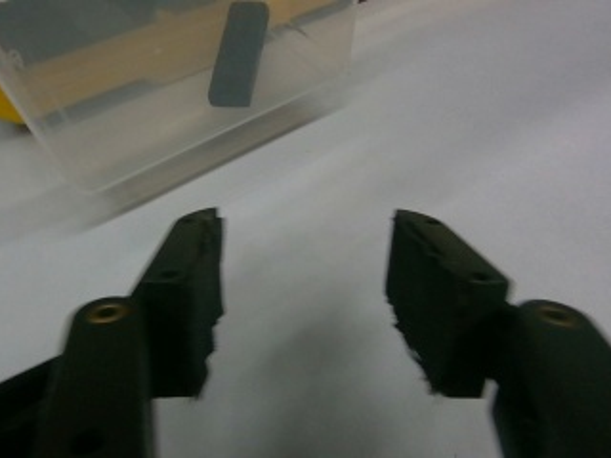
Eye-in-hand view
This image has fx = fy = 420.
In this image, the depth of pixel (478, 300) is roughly 7 cm.
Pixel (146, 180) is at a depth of 17 cm.
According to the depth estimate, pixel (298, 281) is 14 cm from the camera.
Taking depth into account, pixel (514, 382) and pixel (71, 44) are 12 cm apart.
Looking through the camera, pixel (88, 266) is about 14 cm away.
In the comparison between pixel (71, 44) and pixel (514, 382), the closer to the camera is pixel (514, 382).
